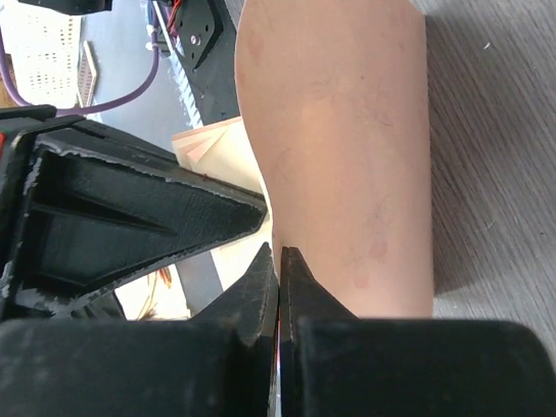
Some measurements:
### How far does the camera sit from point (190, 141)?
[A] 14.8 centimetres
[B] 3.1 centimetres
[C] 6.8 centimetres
A

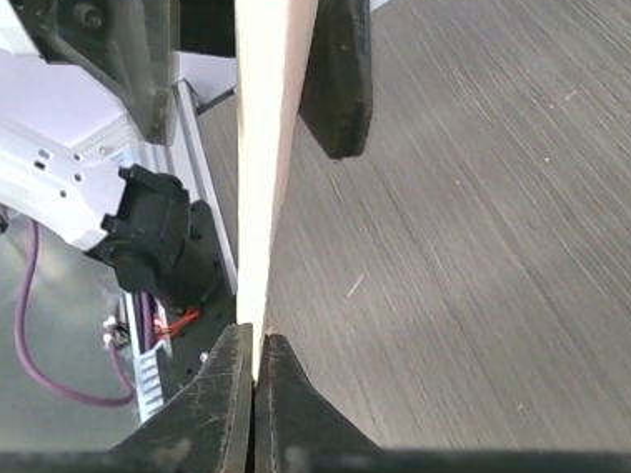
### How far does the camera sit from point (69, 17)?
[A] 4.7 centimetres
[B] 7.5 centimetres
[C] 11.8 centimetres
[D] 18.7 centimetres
D

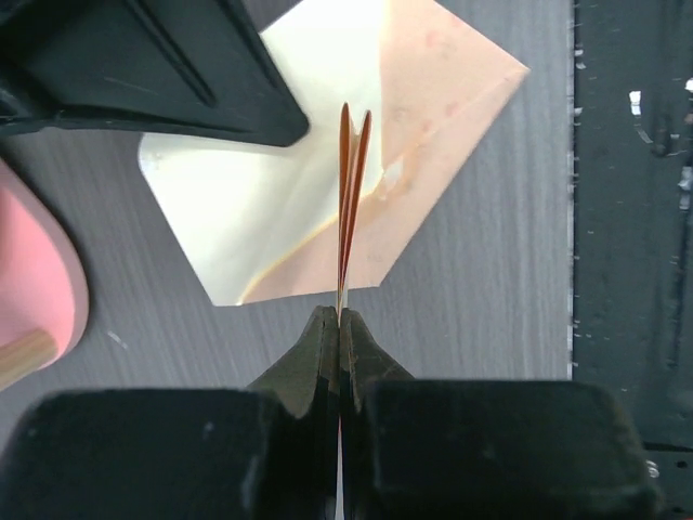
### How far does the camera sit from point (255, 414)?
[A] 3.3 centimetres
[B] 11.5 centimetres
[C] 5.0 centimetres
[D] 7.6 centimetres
A

